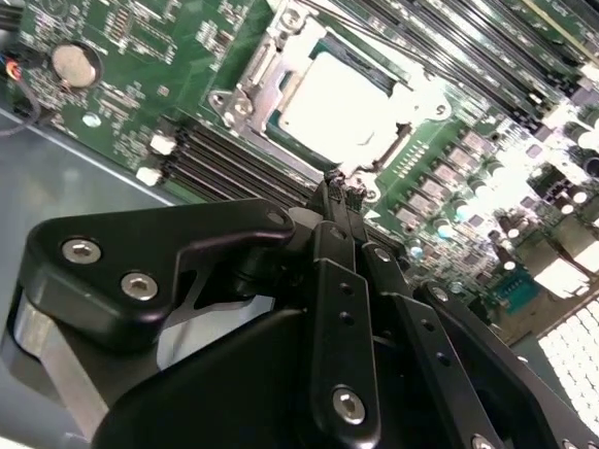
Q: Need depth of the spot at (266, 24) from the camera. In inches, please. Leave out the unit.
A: 7.3
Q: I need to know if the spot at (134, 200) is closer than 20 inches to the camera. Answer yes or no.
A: yes
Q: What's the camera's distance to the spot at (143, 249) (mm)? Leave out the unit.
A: 81
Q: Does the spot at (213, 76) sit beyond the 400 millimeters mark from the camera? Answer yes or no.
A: no
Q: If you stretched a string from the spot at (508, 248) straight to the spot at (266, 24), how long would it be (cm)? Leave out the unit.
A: 17.9
